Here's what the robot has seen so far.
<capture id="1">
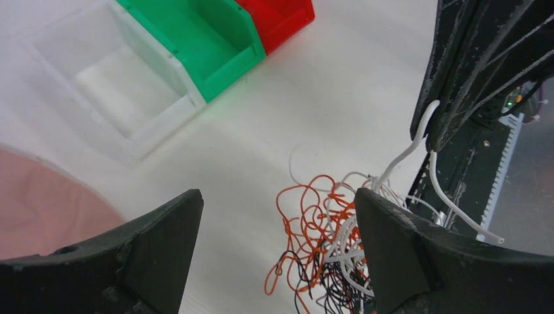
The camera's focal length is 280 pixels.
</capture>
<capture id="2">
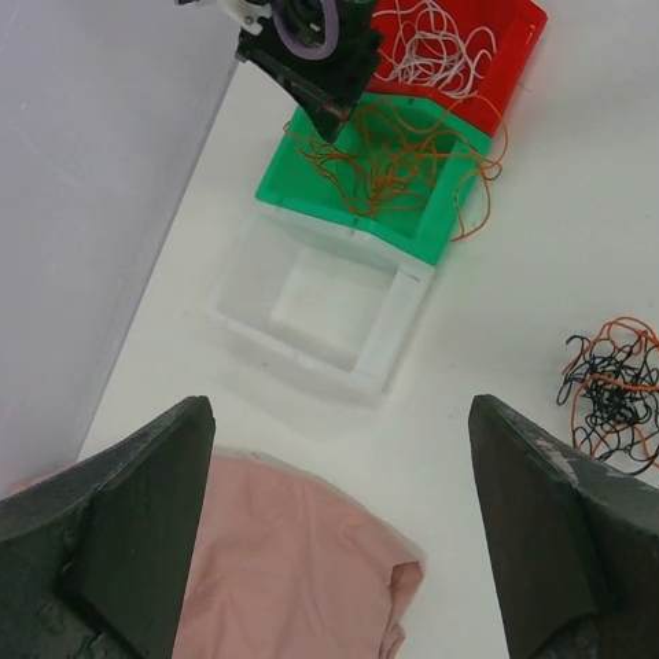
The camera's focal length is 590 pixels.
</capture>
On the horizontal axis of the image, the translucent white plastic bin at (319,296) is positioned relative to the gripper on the left.
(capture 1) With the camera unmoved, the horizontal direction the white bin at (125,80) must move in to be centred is right.
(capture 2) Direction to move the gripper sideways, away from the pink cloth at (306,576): right.
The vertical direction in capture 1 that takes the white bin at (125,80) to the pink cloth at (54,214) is down.
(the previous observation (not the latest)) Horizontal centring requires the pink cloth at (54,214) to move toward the right.
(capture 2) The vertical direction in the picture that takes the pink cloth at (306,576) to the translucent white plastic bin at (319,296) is up.
